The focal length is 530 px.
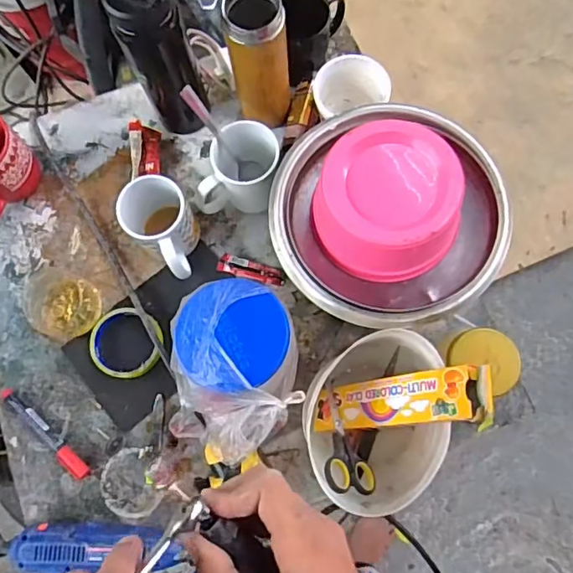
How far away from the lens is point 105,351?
668mm

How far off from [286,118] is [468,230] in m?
0.305

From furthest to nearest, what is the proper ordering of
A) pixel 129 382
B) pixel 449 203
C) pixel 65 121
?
1. pixel 65 121
2. pixel 129 382
3. pixel 449 203

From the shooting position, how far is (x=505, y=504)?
130.2cm

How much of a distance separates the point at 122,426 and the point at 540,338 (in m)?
1.141

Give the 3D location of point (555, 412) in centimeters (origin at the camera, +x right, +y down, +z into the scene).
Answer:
(68.2, 31.9, 135.2)

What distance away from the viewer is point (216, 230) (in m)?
0.715

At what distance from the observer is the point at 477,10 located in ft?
5.053

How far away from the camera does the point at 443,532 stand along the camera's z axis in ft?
4.214

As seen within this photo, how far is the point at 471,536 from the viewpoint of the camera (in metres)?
1.280

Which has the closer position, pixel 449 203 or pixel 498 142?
pixel 449 203

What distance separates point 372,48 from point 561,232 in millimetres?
800

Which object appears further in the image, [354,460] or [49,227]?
[49,227]

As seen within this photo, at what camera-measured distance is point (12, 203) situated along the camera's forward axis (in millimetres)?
731

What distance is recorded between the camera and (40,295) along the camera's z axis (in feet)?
2.222

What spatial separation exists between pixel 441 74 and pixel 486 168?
3.739ft

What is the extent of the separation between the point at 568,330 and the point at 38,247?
4.228 ft

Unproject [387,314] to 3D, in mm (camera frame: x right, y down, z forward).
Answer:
(104, 29, 551)

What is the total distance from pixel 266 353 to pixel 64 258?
34.2 cm

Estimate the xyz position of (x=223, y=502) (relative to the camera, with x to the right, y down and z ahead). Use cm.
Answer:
(-3.4, 11.7, 28.8)

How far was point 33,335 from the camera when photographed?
2.259ft

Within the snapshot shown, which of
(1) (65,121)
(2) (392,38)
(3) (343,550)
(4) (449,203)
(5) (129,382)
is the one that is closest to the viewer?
(3) (343,550)

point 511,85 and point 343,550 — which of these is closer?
point 343,550
